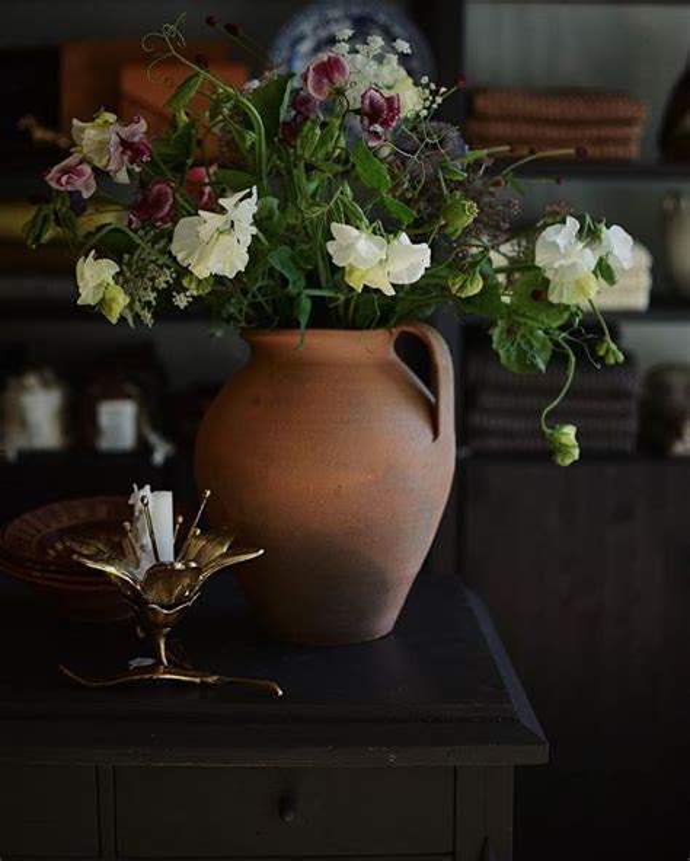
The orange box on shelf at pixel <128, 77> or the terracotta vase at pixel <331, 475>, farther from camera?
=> the orange box on shelf
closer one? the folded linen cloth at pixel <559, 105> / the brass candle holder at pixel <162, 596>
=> the brass candle holder
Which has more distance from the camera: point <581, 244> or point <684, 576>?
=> point <684, 576>
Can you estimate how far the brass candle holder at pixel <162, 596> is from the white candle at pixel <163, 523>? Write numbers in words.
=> seven centimetres
